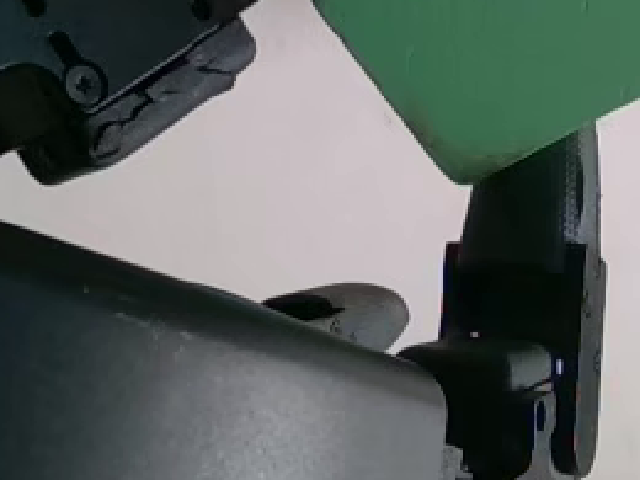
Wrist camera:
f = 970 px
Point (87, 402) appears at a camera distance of 6.5 cm.
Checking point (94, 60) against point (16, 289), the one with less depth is point (16, 289).
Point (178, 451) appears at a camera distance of 7.0 cm.
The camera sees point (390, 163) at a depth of 43.5 cm.
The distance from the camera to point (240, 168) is 41.8 cm.
